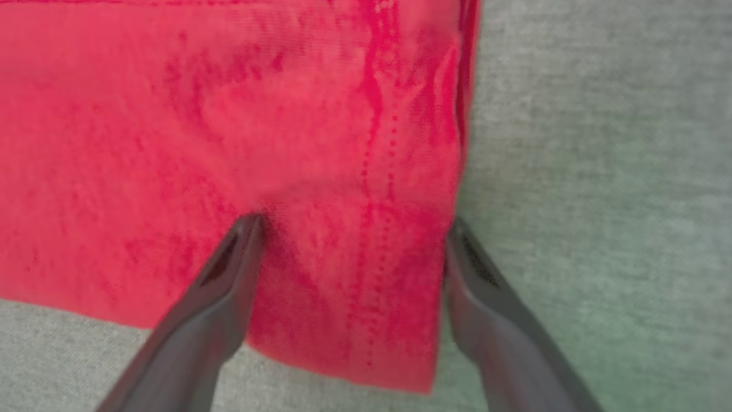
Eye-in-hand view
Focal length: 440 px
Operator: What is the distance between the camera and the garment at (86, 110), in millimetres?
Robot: Close to 109 millimetres.
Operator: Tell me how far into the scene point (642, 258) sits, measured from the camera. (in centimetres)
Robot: Its depth is about 8.7 centimetres.
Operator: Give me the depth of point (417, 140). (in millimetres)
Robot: About 90 millimetres.
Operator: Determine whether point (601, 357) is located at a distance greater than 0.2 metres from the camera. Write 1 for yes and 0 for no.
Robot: 0
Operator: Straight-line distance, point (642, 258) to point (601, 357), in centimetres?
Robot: 2.2 centimetres or so.
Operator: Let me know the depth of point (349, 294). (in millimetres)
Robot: It's about 102 millimetres away.
